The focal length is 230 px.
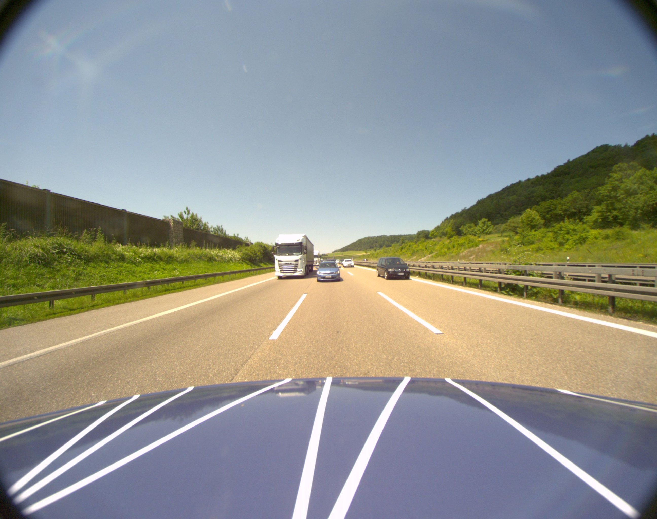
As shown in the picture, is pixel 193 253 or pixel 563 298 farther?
pixel 193 253

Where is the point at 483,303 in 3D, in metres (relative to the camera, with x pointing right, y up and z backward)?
(5.24, -1.42, -7.87)

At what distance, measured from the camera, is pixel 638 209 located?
3688cm

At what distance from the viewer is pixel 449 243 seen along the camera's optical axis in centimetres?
7195

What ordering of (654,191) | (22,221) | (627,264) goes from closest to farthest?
1. (22,221)
2. (627,264)
3. (654,191)

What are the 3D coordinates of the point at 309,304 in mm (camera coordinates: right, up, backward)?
(-764, -1602, -8758)

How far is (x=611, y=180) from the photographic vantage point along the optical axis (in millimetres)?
44372

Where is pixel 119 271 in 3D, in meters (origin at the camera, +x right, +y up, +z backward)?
(-12.58, -0.58, -13.78)

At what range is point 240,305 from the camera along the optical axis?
8.90 m

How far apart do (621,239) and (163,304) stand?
45.0 meters

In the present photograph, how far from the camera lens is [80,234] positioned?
14612mm

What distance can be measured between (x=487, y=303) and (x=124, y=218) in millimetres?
24012

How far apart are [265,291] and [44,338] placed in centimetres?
800

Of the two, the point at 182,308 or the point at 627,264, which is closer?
the point at 182,308

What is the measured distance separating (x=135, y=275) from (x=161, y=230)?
29.9 feet

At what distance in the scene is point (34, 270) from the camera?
10125mm

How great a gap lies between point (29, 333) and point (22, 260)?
7261 millimetres

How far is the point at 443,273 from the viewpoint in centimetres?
1444

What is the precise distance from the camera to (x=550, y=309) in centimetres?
728

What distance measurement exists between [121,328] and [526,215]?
57.9 metres

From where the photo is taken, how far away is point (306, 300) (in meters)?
9.62

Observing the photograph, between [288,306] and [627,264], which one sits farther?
[627,264]

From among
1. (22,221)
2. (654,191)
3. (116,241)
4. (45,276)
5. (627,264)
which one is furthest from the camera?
(654,191)
